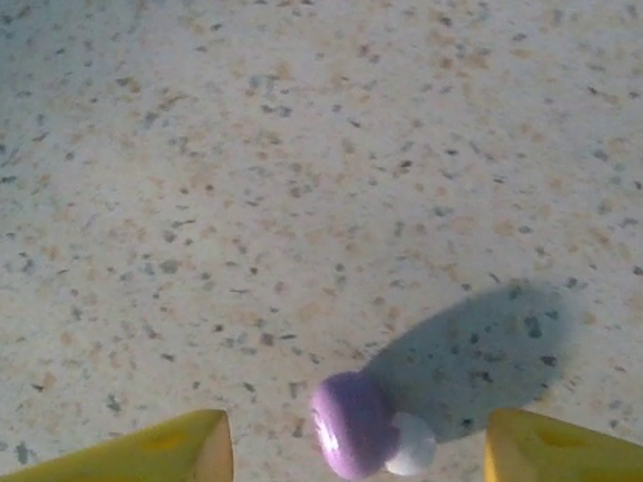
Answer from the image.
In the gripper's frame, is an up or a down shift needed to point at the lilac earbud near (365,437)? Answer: Down.
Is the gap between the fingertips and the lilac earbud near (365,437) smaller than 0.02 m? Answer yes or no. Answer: No.
